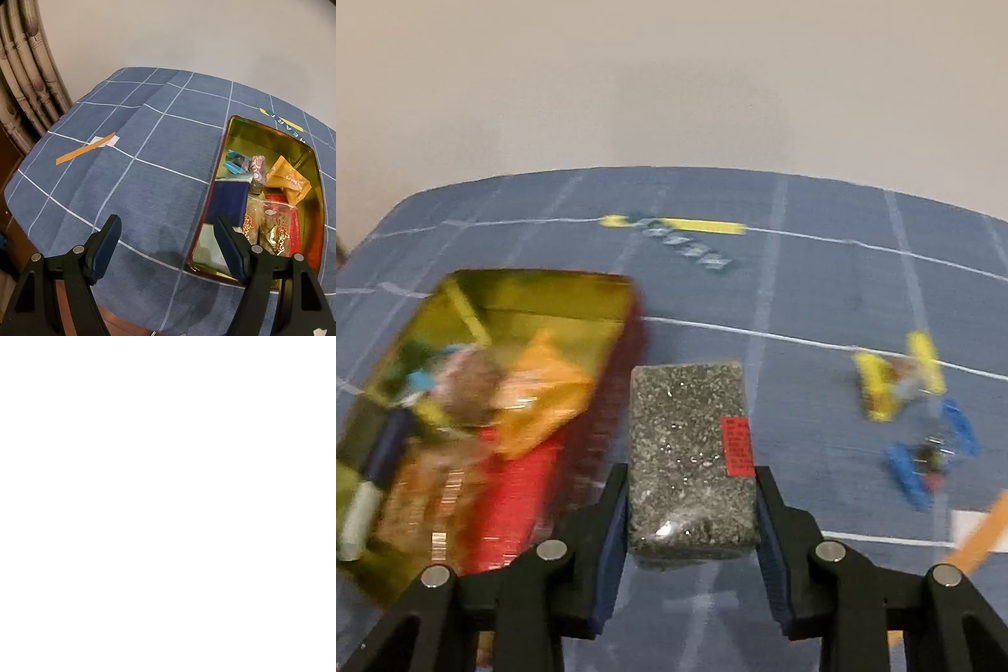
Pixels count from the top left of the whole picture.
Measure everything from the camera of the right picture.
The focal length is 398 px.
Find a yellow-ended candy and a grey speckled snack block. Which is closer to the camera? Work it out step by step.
Yellow-ended candy: at (895, 375), depth ≈ 21.1 cm
Grey speckled snack block: at (691, 453), depth ≈ 10.7 cm
Comparison: 10.7 < 21.1
Closer to the camera: grey speckled snack block
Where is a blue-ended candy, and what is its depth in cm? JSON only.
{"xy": [928, 456], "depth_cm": 18.5}
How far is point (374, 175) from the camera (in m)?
0.526
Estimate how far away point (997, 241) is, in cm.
31.5
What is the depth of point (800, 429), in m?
0.221
